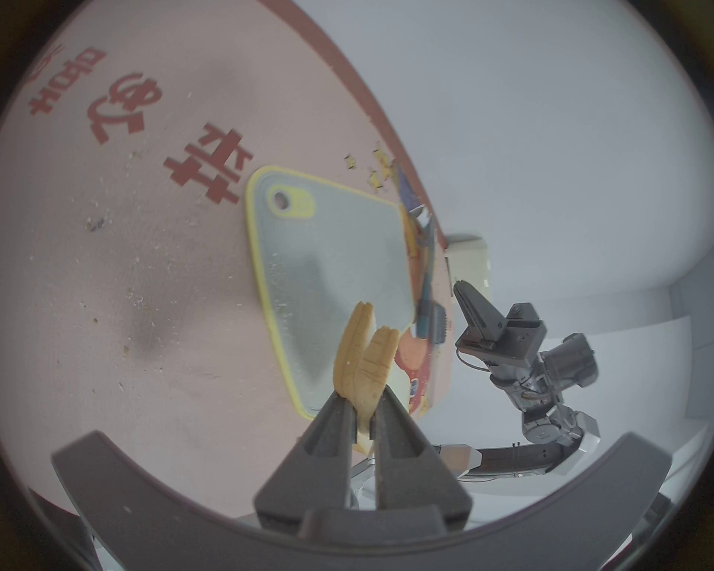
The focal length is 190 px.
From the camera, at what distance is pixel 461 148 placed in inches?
15.42

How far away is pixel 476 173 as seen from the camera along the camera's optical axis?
461mm

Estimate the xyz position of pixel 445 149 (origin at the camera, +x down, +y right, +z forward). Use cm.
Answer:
(-34.3, 21.8, 39.7)

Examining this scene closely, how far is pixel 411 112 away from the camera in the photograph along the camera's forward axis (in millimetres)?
315

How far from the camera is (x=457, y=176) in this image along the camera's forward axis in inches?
18.57

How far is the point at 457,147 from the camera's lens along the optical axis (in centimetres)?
39.0

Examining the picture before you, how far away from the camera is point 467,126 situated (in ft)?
1.11

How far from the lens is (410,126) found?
344 mm

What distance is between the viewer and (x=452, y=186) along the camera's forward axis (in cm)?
50.6

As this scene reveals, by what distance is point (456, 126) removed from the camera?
1.120 ft
